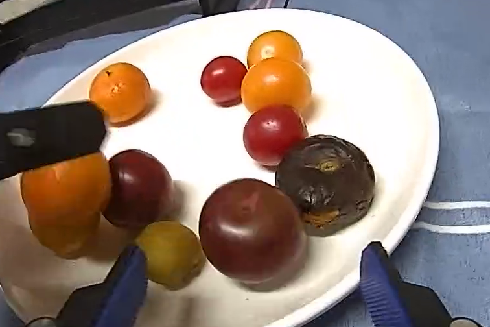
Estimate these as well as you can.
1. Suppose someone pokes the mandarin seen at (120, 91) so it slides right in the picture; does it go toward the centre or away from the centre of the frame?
toward the centre
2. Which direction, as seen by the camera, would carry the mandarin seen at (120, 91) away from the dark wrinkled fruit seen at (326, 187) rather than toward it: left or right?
left
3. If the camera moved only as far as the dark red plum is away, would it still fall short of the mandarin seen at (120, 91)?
yes
